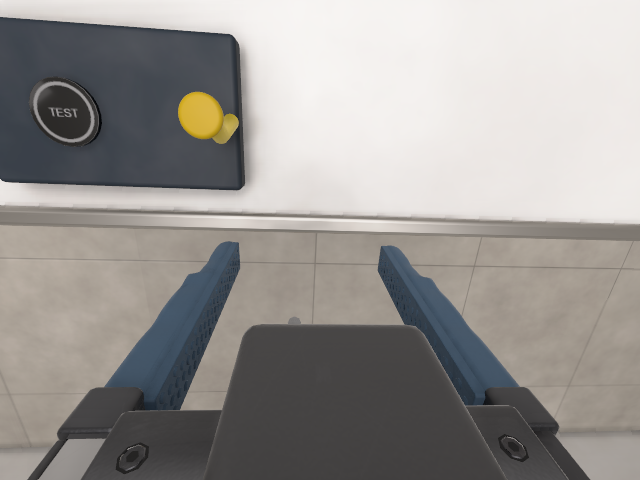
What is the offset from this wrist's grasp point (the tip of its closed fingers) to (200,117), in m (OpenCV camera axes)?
(-0.048, -0.065, -0.038)

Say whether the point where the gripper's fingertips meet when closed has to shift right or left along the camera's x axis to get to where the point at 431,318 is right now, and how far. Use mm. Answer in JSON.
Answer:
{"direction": "right", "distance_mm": 46}

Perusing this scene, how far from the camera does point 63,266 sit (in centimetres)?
98.2

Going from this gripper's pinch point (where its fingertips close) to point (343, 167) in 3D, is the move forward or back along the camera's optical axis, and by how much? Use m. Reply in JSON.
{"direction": "forward", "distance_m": 0.051}

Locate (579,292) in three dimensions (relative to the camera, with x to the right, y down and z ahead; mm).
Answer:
(1038, 210, 1150)

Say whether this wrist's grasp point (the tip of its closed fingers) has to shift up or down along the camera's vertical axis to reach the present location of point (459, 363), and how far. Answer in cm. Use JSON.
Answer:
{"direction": "down", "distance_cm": 2.7}

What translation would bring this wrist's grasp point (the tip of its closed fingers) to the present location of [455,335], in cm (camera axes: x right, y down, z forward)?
(5.1, 2.2, -7.2)

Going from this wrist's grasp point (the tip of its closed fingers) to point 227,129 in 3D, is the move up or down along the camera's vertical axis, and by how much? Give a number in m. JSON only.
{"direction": "up", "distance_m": 0.073}

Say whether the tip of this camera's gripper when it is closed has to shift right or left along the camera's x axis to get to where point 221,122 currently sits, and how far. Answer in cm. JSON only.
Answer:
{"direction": "left", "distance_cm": 4.0}

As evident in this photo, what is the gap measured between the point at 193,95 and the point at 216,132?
17 mm

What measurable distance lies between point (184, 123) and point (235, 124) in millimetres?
54

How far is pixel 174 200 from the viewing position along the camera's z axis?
0.220m

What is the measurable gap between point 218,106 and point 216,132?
11mm

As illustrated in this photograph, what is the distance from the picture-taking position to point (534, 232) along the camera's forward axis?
0.242m

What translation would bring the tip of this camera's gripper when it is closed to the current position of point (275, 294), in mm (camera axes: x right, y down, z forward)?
(-160, 193, 901)

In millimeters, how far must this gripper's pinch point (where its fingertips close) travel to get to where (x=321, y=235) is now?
833

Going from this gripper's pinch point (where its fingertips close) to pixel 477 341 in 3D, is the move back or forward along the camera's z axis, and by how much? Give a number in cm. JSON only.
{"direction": "back", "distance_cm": 7.4}

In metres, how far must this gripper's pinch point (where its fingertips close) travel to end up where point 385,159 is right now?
0.103

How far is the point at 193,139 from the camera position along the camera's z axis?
18.9 cm

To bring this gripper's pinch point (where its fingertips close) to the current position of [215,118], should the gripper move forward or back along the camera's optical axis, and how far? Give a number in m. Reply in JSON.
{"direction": "back", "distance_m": 0.038}
